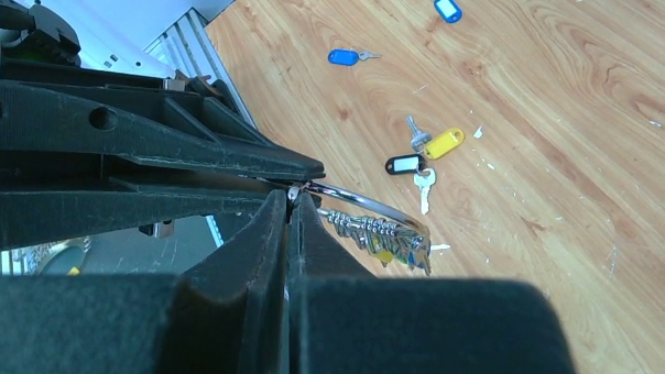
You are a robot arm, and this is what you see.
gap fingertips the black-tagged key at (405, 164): 374 mm
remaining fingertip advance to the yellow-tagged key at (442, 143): 241 mm
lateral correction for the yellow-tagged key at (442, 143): 159 mm to the right
